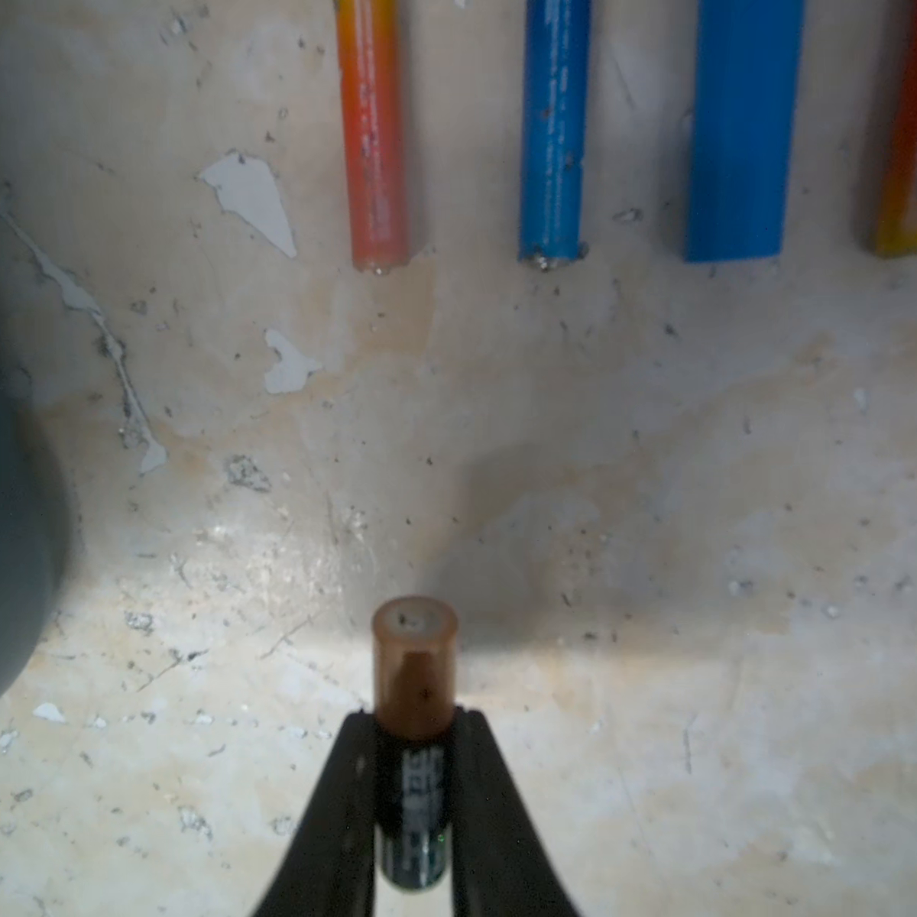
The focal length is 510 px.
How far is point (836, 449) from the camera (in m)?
0.10
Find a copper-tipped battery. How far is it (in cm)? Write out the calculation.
Location: (404, 711)
Opposite edges: (377, 743), (448, 743)
Span in pixels = 448 - 377 = 71 px
True span ≈ 1.1 cm
Depth = focal length × true span / span in pixels = 510 × 1.1 / 71 = 7.9 cm
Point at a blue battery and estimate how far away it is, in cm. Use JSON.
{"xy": [547, 33], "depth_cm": 7.7}
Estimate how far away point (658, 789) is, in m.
0.12
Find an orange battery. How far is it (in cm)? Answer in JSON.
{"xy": [369, 52], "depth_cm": 7.8}
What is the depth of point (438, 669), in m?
0.08
